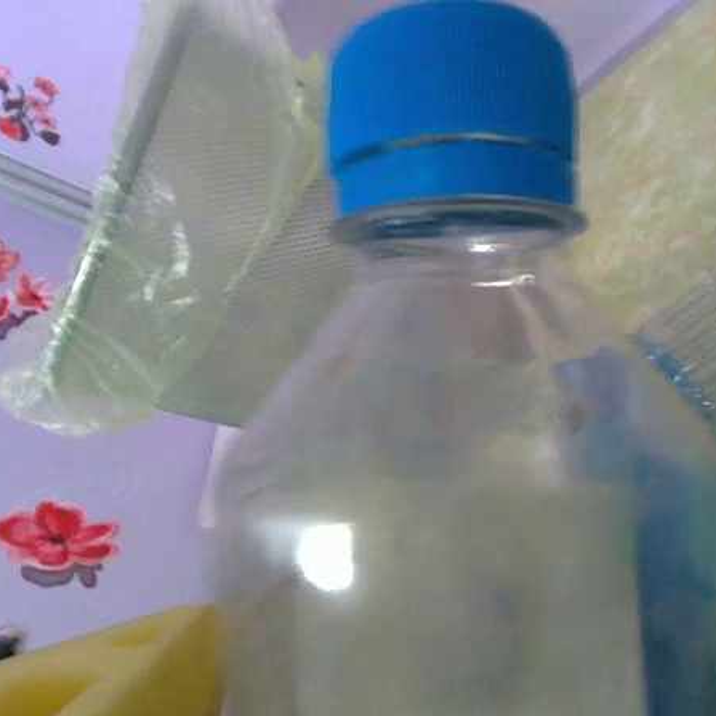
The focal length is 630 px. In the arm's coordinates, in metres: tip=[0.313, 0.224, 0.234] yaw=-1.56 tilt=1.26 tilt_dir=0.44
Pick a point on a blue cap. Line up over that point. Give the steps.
Blue cap: pixel (454, 104)
Where the gripper would land: right of the image
Error right in the image ≈ 0.046 m (measured parallel to the ground, though from here the point appears left of the landing spot)
Error up in the image ≈ 0.042 m
Image right, in the arm's axes = (cos(yaw), sin(yaw)) = (cos(-1.56), sin(-1.56)) = (0.011, -1.000)
Image up, in the arm's axes = (-sin(yaw), cos(yaw)) = (1.000, 0.011)
Move = error right · image right + error up · image up = 0.046 · (0.011, -1.000) + 0.042 · (1.000, 0.011) = (0.043, -0.046) m
Goal = tip + move = (0.313, 0.224) + (0.043, -0.046) = (0.356, 0.178) m
Distance to move = √(0.043² + (-0.046)²) = 0.063 m
Lined up already (within 0.02 m)? 0.063 ≥ 0.02, so no
